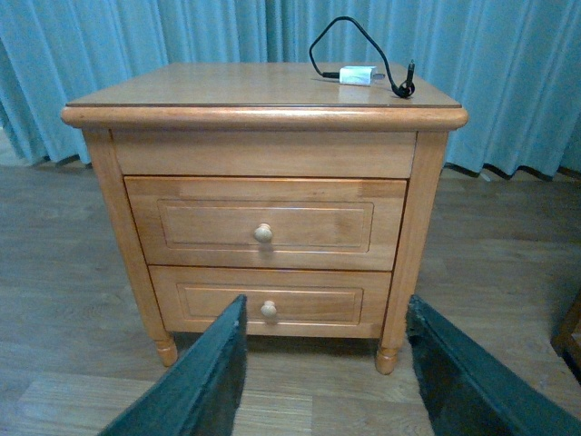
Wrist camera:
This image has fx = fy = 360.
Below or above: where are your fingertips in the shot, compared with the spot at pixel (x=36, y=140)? below
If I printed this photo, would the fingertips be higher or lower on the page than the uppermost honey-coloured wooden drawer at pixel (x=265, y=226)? lower
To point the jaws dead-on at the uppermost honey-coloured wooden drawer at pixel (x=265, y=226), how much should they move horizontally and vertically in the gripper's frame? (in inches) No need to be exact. left 2 inches, then down 7 inches
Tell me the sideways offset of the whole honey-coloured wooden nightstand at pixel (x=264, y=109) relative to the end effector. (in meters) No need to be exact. left 0.04 meters
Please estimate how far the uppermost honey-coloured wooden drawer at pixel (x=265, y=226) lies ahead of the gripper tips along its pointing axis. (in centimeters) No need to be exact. 35 centimeters
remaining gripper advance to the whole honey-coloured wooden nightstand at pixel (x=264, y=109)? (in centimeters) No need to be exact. 35 centimeters
